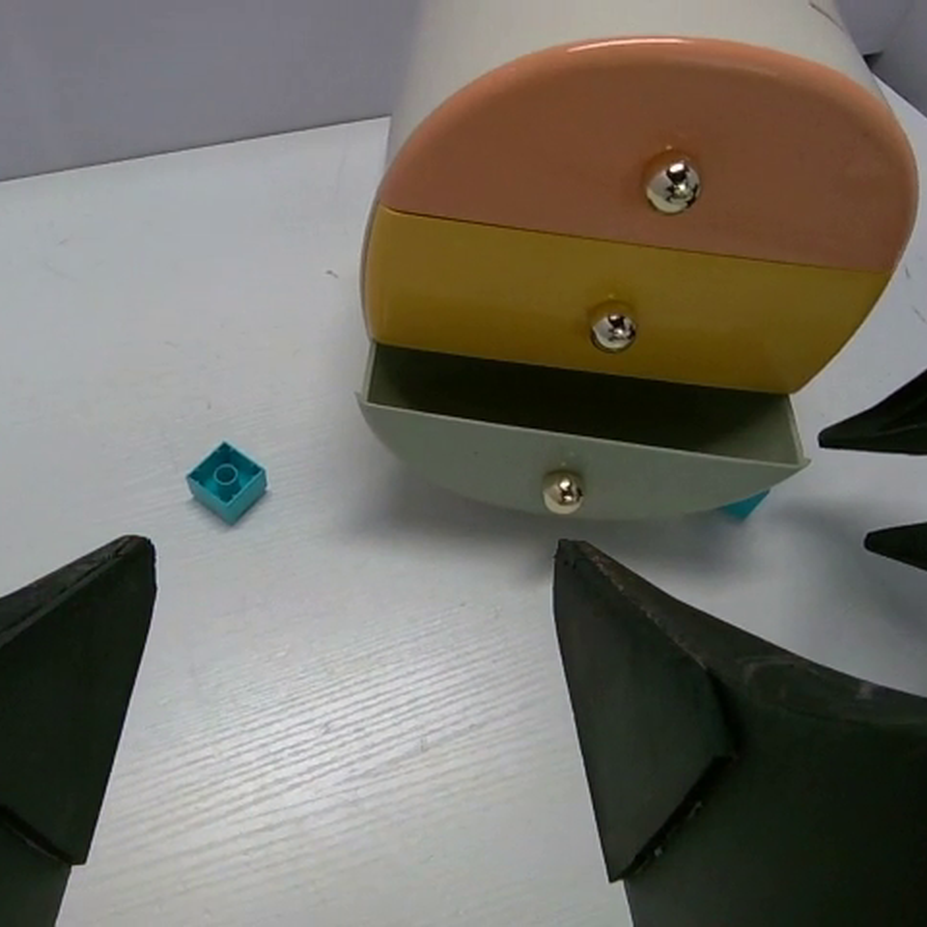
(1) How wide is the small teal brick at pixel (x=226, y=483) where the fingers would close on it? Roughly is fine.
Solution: ~37mm
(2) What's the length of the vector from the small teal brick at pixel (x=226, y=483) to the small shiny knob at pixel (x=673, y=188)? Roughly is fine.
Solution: ~265mm
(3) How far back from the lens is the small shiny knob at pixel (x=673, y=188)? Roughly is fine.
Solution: ~280mm
